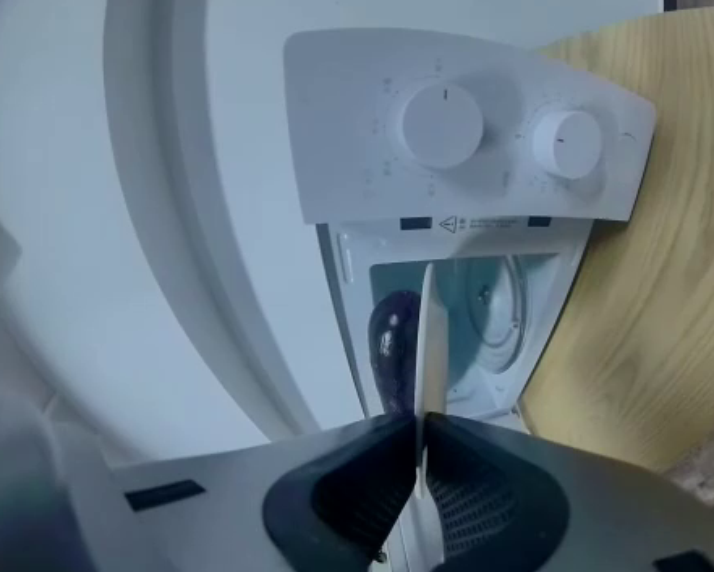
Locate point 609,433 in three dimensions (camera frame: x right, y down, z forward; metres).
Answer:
(0.251, 0.159, 0.143)

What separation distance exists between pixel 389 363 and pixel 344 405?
1070 millimetres

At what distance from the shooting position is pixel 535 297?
8.77 inches

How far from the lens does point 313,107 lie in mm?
100

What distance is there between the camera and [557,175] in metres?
0.107

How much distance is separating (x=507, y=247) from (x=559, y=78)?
0.128 metres

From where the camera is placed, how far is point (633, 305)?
12.6cm

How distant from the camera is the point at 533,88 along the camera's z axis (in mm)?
82

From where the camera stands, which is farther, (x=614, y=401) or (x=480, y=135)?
(x=614, y=401)

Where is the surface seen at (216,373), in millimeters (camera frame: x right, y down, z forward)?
(-450, 265, 732)

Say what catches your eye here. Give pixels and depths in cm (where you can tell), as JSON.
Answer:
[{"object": "two-knob panel", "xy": [467, 138], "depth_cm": 9.4}, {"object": "table", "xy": [709, 235]}, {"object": "plate", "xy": [426, 339]}, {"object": "dark eggplant", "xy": [389, 339], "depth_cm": 12.6}]

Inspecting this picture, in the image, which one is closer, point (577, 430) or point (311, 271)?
point (577, 430)

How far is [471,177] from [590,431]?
30.8 centimetres

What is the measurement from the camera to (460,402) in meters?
0.355

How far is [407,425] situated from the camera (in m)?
0.094

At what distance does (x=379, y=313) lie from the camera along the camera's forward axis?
0.130 meters

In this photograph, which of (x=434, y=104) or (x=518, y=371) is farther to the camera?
(x=518, y=371)

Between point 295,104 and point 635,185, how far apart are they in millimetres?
233
